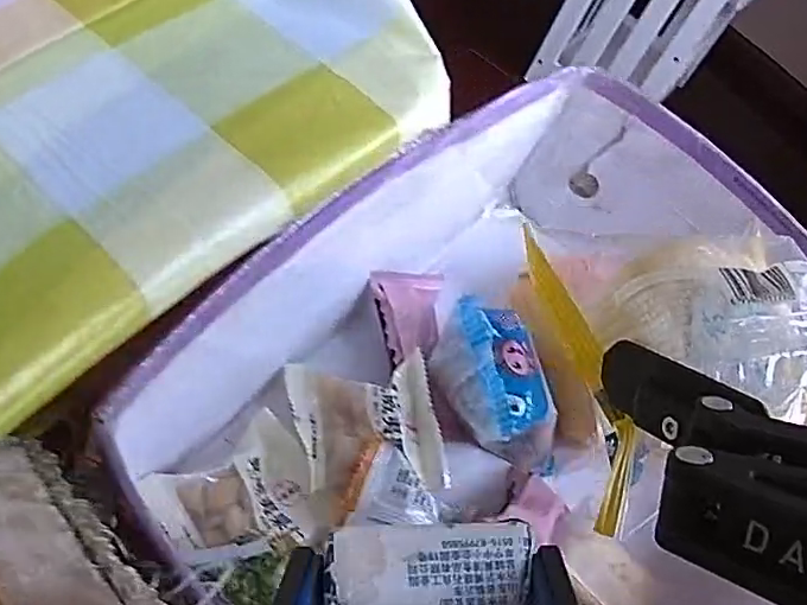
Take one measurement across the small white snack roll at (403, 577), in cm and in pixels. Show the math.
True size ≈ 3.2 cm
Edge pixels: (327, 579), (526, 575)
Apparent size = √((526 - 327)² + (579 - 575)²) = 199 px
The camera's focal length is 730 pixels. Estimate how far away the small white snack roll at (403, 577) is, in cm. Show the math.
Depth = focal length · true size / apparent size = 730 · 3.2 / 199 = 11.7 cm
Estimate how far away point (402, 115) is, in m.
0.252
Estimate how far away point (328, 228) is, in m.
0.262
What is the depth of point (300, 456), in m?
0.316
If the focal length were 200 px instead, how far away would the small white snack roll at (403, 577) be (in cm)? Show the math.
Depth = focal length · true size / apparent size = 200 · 3.2 / 199 = 3.2 cm
